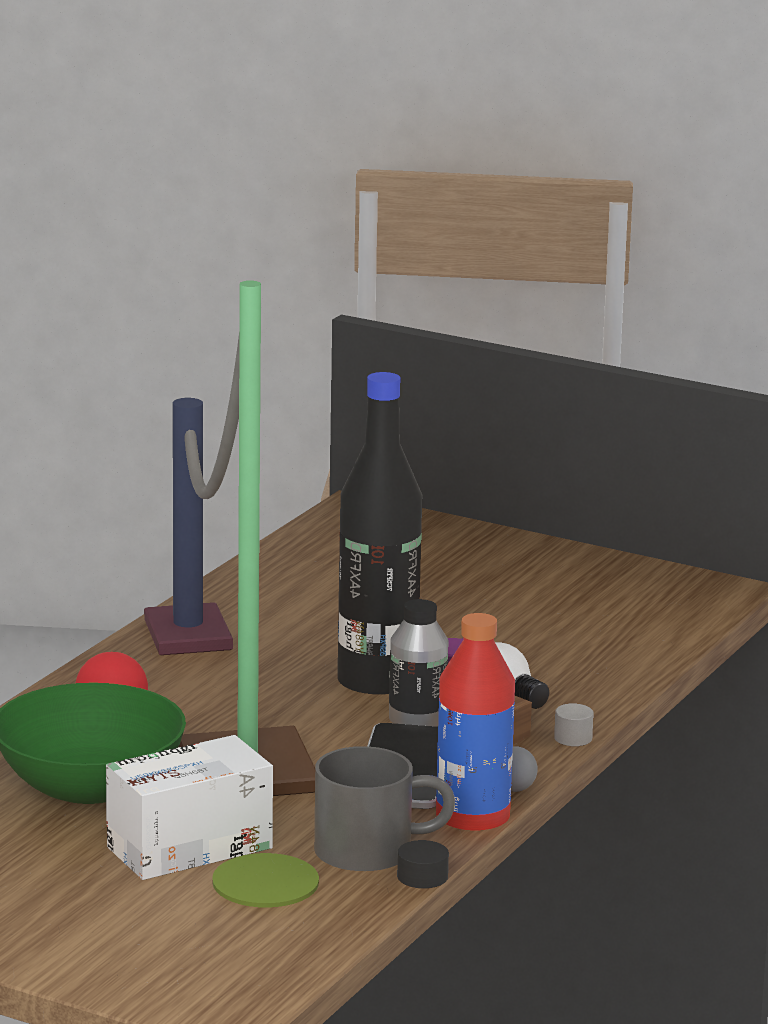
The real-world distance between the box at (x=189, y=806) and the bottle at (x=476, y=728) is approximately 0.26 metres.
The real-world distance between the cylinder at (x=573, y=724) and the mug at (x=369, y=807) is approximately 0.31 metres.
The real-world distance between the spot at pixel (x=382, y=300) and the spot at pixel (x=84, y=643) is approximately 0.77 metres.
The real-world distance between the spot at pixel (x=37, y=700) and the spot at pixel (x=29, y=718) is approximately 0.02 metres.
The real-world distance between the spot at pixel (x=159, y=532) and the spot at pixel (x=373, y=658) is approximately 2.38 metres.
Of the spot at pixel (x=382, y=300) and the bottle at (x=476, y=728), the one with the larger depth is the spot at pixel (x=382, y=300).
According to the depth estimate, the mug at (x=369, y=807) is 2.75 metres from the camera.
